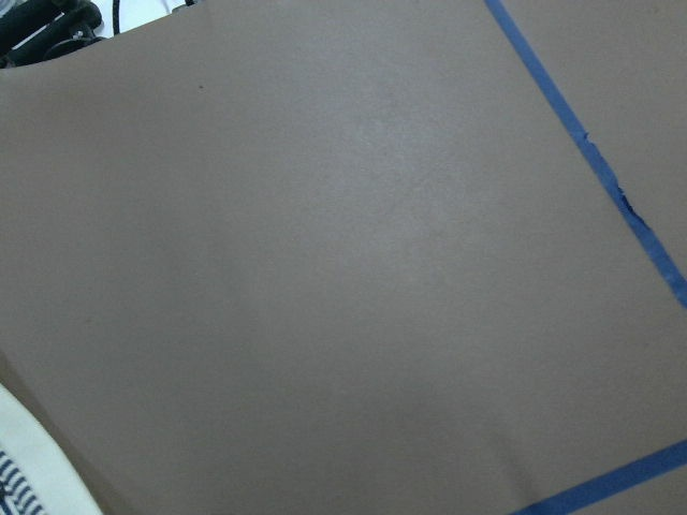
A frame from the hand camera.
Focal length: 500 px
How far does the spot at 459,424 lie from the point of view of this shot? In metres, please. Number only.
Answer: 0.261
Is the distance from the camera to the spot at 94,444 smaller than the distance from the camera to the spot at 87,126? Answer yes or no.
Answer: yes
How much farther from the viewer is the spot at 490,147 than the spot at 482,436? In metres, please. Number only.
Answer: 0.055
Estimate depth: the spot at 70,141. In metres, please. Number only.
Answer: 0.355
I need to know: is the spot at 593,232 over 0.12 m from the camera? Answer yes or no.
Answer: yes
